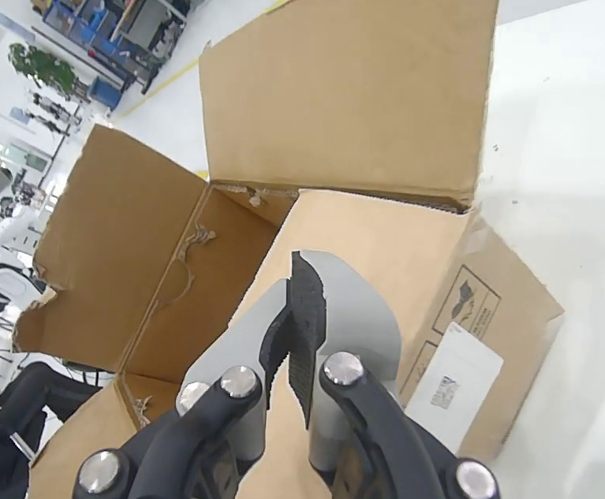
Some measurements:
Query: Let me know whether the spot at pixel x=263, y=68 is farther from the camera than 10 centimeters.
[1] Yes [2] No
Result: 1
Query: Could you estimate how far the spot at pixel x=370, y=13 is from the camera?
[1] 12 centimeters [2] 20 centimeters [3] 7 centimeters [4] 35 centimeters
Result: 2
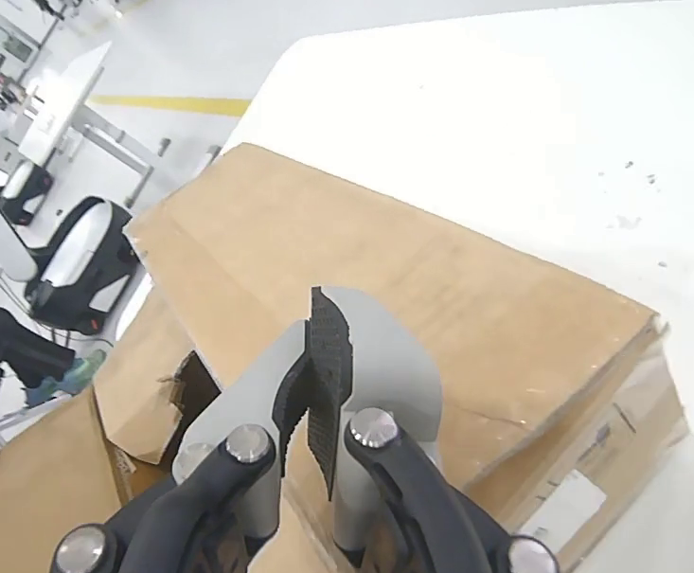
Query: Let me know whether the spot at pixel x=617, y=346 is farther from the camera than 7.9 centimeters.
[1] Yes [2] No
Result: 1
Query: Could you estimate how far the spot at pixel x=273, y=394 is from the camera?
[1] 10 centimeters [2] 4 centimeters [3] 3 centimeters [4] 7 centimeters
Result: 1
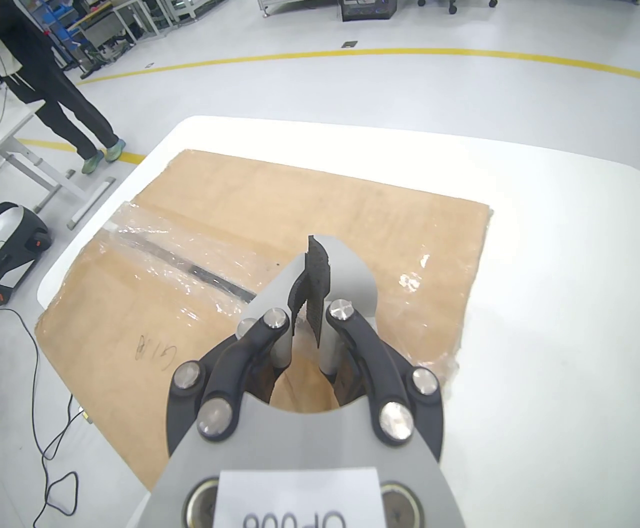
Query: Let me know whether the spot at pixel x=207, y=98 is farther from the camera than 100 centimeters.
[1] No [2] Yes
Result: 2
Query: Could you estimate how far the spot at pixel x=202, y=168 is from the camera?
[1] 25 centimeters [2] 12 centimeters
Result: 1
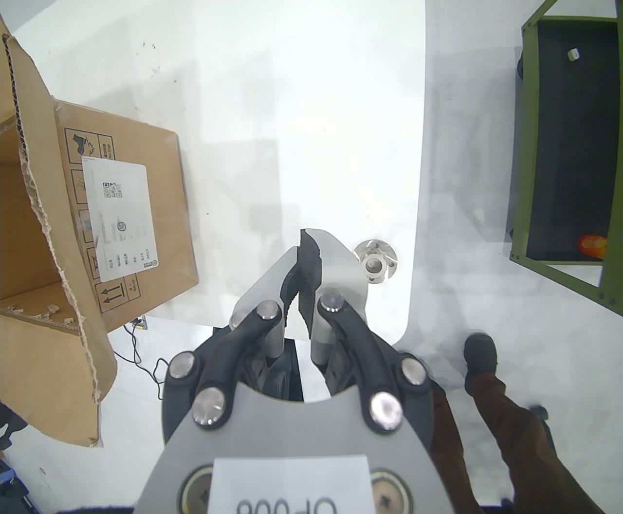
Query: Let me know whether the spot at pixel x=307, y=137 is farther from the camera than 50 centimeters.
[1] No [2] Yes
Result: 1
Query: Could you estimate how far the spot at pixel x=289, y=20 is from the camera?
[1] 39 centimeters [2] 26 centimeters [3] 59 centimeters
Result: 2
